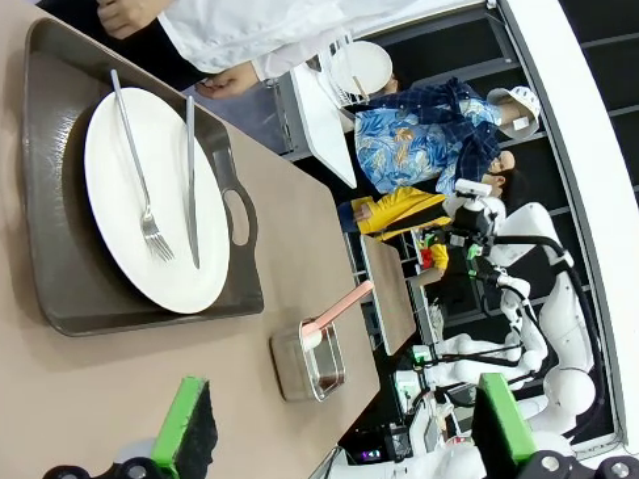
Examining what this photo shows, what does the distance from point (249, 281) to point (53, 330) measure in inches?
13.76

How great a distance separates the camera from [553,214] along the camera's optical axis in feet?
13.77

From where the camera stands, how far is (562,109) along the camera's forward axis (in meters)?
3.94

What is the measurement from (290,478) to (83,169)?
1.628ft

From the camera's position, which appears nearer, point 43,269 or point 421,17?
point 43,269

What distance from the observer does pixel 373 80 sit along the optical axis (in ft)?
6.19

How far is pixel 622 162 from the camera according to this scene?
12.233 feet

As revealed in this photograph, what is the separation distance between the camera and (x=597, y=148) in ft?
12.53

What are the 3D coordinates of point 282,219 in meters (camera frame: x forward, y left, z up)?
(0.906, 0.070, 0.038)

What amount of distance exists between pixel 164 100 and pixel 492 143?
5.423 ft

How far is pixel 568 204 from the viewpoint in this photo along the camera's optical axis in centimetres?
410.7

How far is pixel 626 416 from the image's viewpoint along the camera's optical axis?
140.37 inches

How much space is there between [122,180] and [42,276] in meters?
0.15

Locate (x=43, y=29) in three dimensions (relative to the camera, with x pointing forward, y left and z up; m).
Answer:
(0.361, 0.255, 0.195)

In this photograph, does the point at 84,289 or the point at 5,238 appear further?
the point at 84,289

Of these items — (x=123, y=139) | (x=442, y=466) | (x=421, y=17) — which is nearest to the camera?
(x=123, y=139)

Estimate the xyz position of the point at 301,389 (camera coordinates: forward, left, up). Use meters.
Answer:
(0.669, 0.028, -0.216)

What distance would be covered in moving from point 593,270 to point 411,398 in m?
2.79

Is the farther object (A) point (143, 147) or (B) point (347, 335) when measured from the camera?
(B) point (347, 335)

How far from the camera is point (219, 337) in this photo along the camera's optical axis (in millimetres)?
572

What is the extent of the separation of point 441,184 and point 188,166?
1.71 metres

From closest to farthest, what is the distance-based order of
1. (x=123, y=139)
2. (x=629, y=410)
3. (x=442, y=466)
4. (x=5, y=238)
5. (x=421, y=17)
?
(x=5, y=238), (x=123, y=139), (x=442, y=466), (x=629, y=410), (x=421, y=17)

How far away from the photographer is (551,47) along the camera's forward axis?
3973 millimetres
